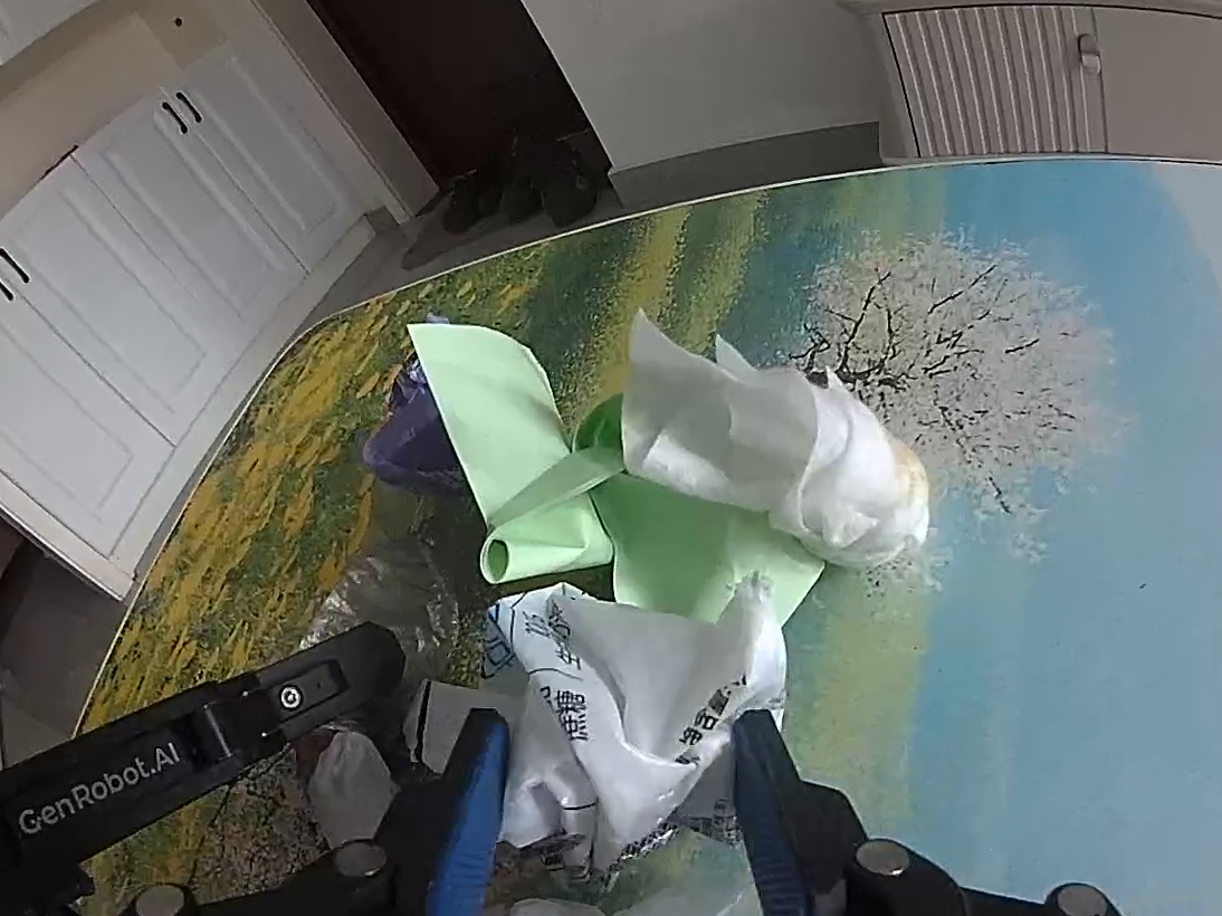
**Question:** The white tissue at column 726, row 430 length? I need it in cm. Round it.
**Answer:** 6 centimeters

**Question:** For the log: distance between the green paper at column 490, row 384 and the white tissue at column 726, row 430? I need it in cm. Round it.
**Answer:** 6 centimeters

